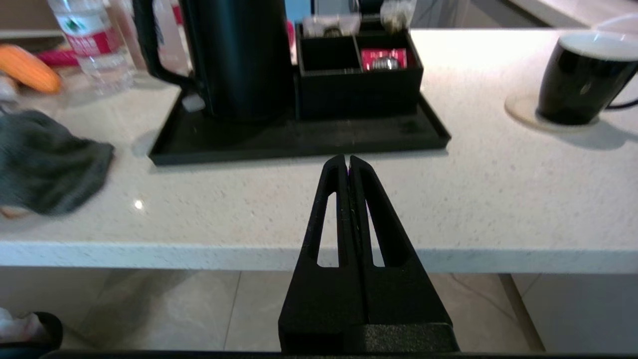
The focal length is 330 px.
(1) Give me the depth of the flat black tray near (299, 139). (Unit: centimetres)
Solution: 41.3
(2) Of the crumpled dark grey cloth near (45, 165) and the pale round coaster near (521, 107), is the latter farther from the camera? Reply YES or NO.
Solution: YES
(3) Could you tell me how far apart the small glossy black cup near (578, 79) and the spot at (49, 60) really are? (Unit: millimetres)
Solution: 813
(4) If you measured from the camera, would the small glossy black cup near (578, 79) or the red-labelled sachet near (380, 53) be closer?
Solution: small glossy black cup
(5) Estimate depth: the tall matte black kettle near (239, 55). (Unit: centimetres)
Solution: 39.0
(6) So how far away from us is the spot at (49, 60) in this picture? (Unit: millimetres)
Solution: 564
